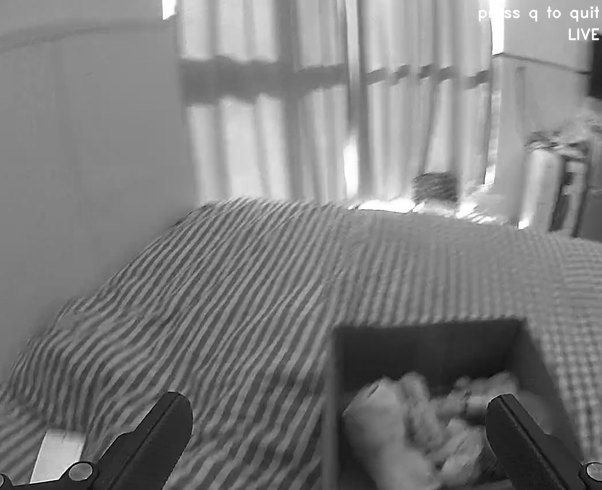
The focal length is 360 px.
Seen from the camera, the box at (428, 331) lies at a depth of 13.6 in.
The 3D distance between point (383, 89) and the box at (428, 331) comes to 84.2 in.
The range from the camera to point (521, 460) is 2.7 in.
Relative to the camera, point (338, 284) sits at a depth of 21.2 in.
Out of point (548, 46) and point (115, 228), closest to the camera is point (115, 228).
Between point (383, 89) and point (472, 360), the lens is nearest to point (472, 360).
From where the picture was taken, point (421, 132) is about 86.5 in away.
